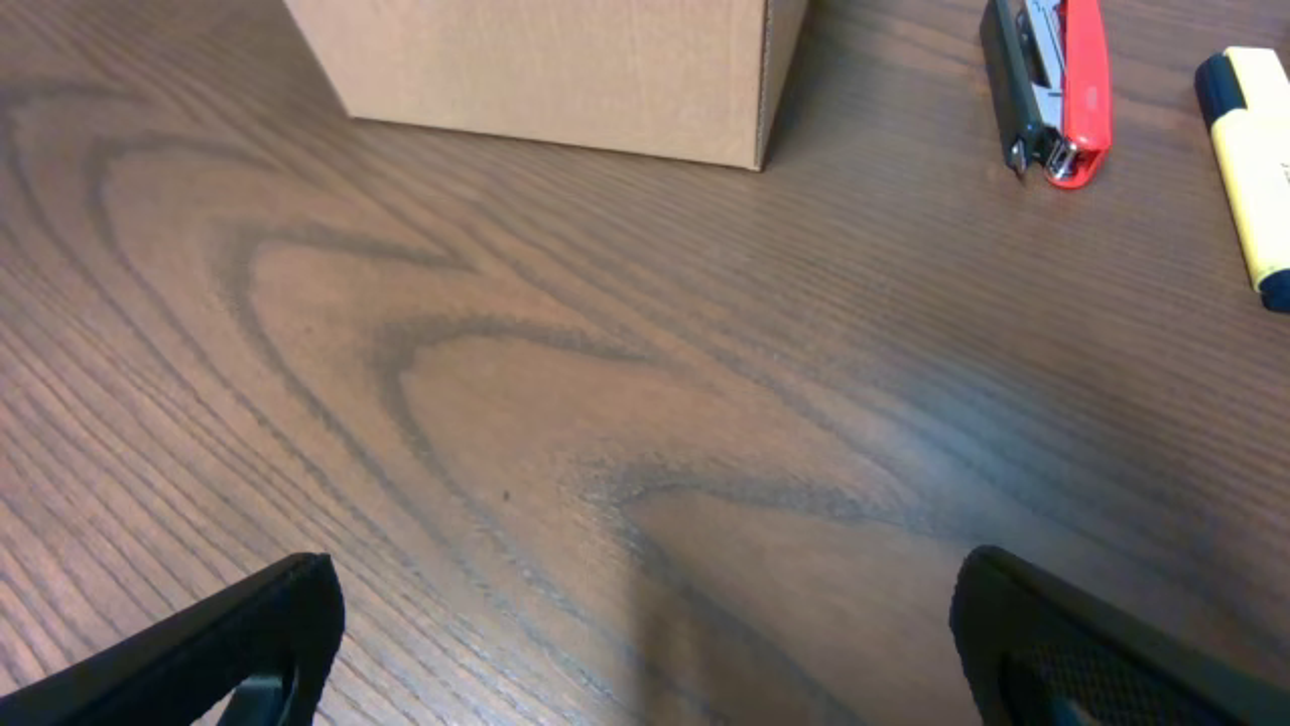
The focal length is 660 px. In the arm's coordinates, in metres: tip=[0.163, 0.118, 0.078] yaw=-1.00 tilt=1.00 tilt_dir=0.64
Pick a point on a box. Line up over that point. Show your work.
Box: at (648, 77)
Where the gripper would land: (676, 677)
Offset right in the picture: about -0.003 m
Offset up in the picture: about 0.188 m
Picture right, in the arm's axes = (cos(yaw), sin(yaw)) = (cos(-1.00), sin(-1.00)) = (0.540, -0.841)
Picture up, in the arm's axes = (-sin(yaw), cos(yaw)) = (0.841, 0.540)
Move = offset right * picture right + offset up * picture up = -0.003 * (0.540, -0.841) + 0.188 * (0.841, 0.540) = (0.156, 0.104) m
Target = tip + move = (0.163, 0.118) + (0.156, 0.104) = (0.319, 0.222) m
Distance to move = sqrt(0.156^2 + 0.104^2) = 0.187 m
Lined up before moving (within 0.02 m)? 0.187 >= 0.02, so no
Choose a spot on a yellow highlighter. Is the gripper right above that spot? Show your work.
Yellow highlighter: at (1242, 87)
Where the gripper would land: (676, 677)
Offset right in the picture: about 0.214 m
Offset up in the picture: about 0.193 m
Picture right, in the arm's axes = (cos(yaw), sin(yaw)) = (cos(-1.00), sin(-1.00)) = (0.540, -0.841)
Picture up, in the arm's axes = (-sin(yaw), cos(yaw)) = (0.841, 0.540)
Move = offset right * picture right + offset up * picture up = 0.214 * (0.540, -0.841) + 0.193 * (0.841, 0.540) = (0.278, -0.076) m
Target = tip + move = (0.163, 0.118) + (0.278, -0.076) = (0.441, 0.042) m
Distance to move = sqrt(0.278^2 + (-0.076)^2) = 0.288 m
Lined up (within 0.02 m)? 0.288 >= 0.02, so no
